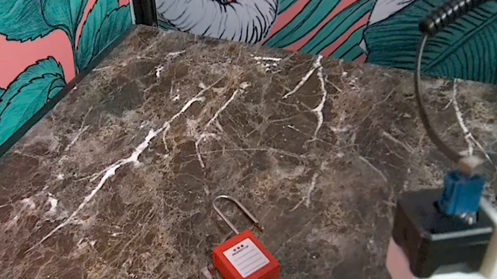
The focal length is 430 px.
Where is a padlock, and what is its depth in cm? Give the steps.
Position in the image: (246, 266)
Edge pixels: (215, 266), (262, 244)
Size in the image = √((262 - 215)² + (266 - 244)²) = 52 px
Real size ≈ 4.3 cm
Depth = focal length × real size / size in the image = 430 × 4.3 / 52 = 35.6 cm
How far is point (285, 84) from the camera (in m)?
0.562
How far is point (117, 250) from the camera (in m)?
0.394
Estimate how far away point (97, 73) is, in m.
0.601
